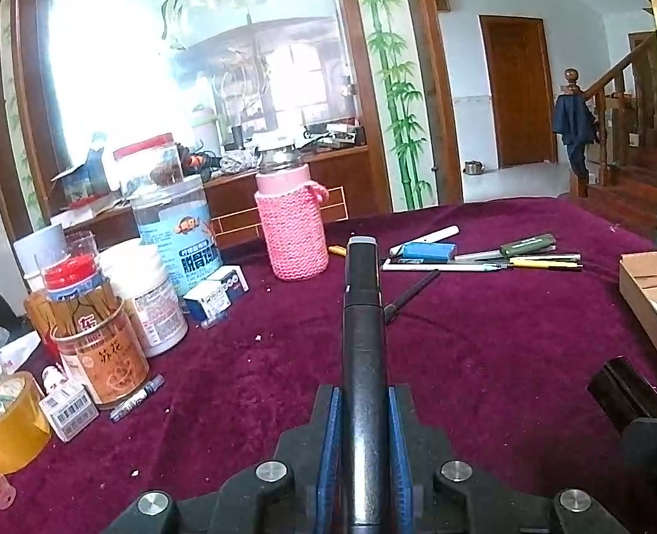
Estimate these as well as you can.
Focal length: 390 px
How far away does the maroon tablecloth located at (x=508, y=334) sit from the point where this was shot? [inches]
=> 12.3 inches.
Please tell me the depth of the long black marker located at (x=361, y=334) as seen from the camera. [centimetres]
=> 12.7 centimetres.
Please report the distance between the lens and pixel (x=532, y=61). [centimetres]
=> 405.9 centimetres.
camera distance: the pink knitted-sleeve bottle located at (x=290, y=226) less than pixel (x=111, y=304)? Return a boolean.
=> False
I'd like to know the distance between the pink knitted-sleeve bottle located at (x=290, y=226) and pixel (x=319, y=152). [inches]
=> 31.1 inches.
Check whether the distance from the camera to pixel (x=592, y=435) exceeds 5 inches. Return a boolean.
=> True
